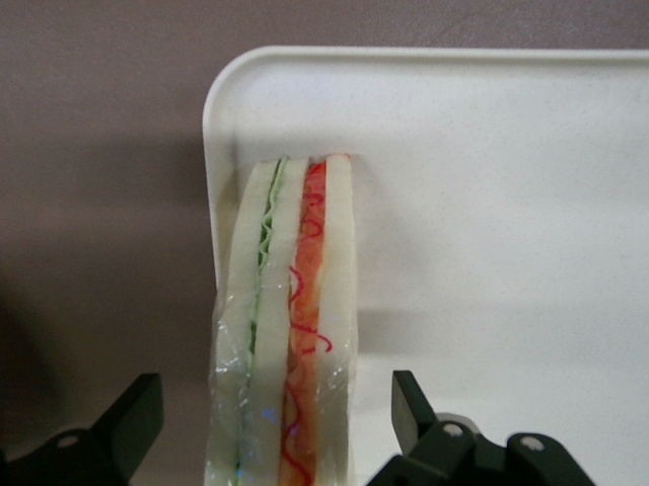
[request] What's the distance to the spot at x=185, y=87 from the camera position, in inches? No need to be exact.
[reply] 7 inches
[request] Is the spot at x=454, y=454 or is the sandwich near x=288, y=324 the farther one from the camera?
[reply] the sandwich near x=288, y=324
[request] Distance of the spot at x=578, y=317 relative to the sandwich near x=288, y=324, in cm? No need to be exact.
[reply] 16 centimeters
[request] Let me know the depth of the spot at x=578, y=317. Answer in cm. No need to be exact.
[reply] 20 centimeters
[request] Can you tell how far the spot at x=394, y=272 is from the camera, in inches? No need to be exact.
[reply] 8 inches
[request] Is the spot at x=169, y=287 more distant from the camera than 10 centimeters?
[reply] yes
